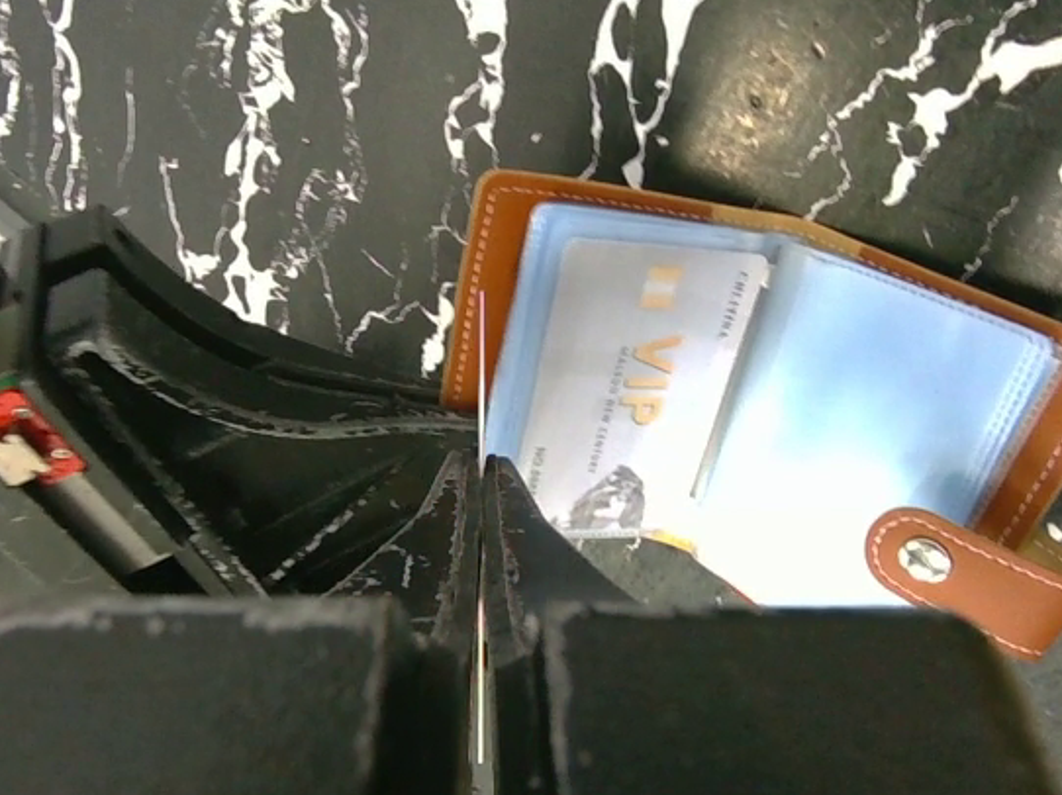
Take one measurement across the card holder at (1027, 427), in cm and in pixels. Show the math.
True span ≈ 8.6 cm
Edges: (749, 550), (819, 227)
Span in the image = √((819 − 749)² + (550 − 227)²) = 330 px
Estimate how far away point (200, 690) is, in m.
0.03
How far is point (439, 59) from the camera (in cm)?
23.7
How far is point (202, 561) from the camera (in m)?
0.16
